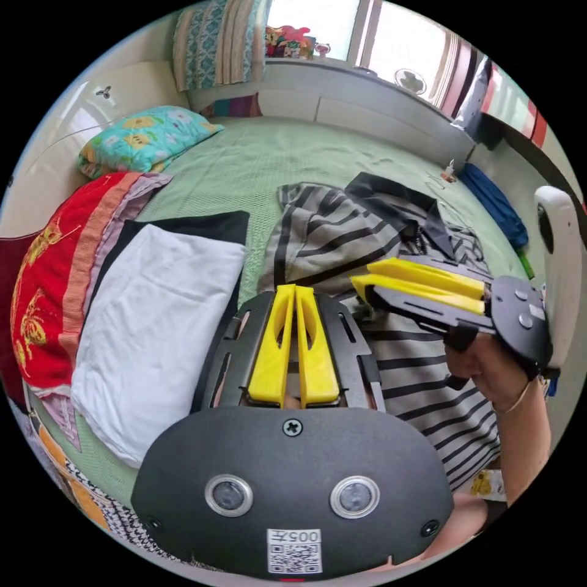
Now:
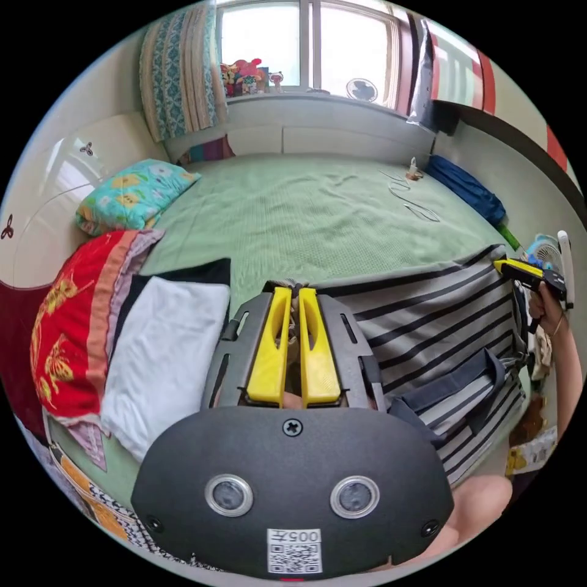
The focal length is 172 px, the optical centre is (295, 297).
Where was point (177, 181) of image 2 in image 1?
[195, 129]
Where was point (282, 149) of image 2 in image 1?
[315, 118]
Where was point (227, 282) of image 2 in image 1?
[242, 241]
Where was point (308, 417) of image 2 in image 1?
on the gripper
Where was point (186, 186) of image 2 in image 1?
[205, 136]
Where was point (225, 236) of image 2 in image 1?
[245, 189]
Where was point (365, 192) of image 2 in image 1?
[401, 178]
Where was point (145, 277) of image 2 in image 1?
[140, 224]
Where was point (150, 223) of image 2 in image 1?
[157, 167]
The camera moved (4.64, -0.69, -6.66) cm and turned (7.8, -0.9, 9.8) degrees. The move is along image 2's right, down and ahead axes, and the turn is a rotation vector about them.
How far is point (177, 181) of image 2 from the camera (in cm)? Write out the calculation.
Same point in image 1: (195, 129)
Lens distortion: too large to triangulate
Depth ~ 60.0 cm
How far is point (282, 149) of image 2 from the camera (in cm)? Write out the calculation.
Same point in image 1: (315, 118)
Lens distortion: too large to triangulate
Depth ~ 102.9 cm
